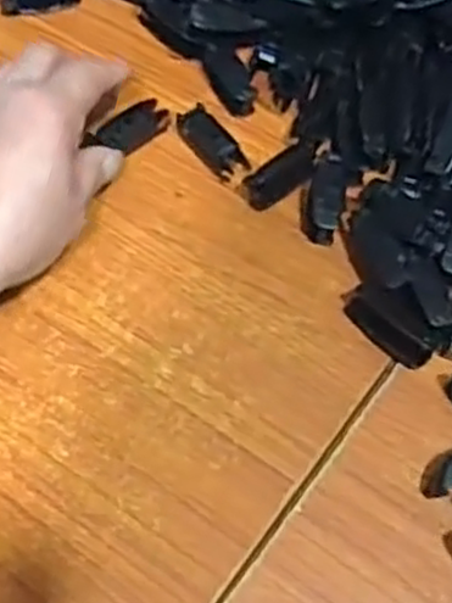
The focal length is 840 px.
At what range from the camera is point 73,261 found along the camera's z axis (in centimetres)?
44.2

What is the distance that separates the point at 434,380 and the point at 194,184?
0.165 m

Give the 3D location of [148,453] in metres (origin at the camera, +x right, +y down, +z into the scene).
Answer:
(-0.037, 0.072, 0.392)

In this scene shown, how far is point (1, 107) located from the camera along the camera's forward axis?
1.259 feet

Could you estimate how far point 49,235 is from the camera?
1.261ft

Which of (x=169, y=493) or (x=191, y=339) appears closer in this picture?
(x=169, y=493)

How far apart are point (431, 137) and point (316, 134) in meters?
0.062

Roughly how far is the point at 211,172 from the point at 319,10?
0.098 m

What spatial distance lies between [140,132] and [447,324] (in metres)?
0.195

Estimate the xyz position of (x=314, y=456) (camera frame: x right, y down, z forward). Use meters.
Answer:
(0.042, 0.073, 0.396)

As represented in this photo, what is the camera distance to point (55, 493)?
1.238ft

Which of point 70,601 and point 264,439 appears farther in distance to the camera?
point 264,439

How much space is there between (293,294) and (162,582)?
162mm

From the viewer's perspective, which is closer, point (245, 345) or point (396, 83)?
point (245, 345)

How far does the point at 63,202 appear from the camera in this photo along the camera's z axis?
38.7 cm

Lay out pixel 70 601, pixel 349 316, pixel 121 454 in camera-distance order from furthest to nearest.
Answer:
pixel 349 316
pixel 121 454
pixel 70 601

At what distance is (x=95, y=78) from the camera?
1.363 feet

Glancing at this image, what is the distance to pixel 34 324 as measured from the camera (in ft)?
1.384

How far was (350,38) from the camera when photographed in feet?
1.569

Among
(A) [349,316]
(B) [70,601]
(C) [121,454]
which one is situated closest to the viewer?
(B) [70,601]

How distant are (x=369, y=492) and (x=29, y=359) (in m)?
0.176

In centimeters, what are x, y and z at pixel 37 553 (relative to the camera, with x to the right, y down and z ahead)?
(-8.5, 11.3, 36.3)

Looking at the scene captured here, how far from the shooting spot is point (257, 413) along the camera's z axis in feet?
1.334
